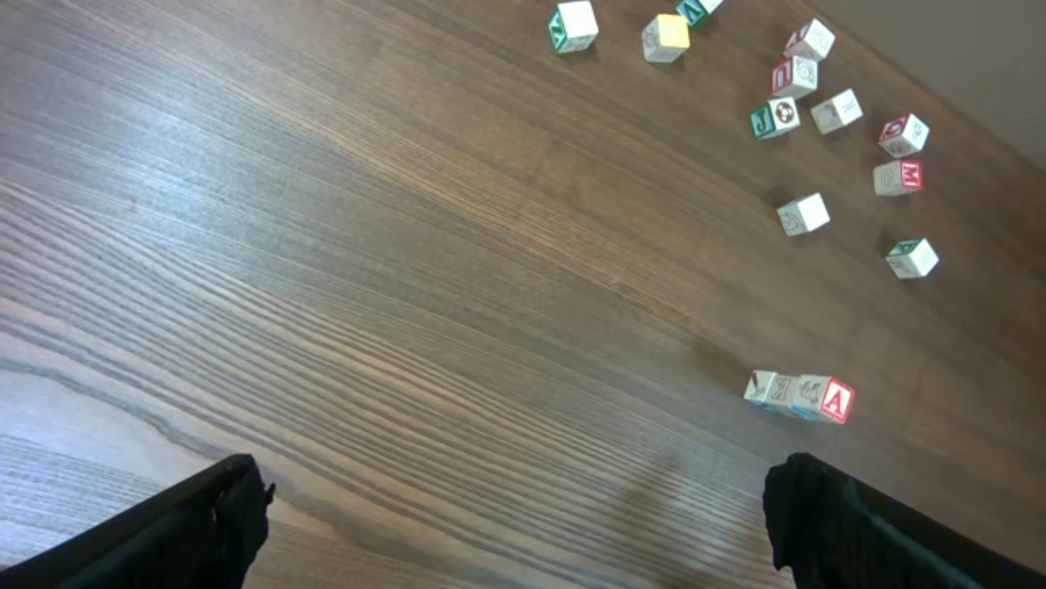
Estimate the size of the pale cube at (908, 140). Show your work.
Actual span ≈ 4.3 cm
Endpoints: (891, 123), (919, 151)
Span in pixels = sqrt((919 - 891)^2 + (151 - 123)^2) = 40 px
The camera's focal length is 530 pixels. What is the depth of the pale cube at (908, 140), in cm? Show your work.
Depth = focal length * actual span / span in pixels = 530 * 4.3 / 40 = 57.0 cm
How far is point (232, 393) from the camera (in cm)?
38.4
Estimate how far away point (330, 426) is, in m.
0.401
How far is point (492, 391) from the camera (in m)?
0.438
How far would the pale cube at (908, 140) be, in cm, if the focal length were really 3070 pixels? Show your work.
Depth = focal length * actual span / span in pixels = 3070 * 4.3 / 40 = 330.0 cm
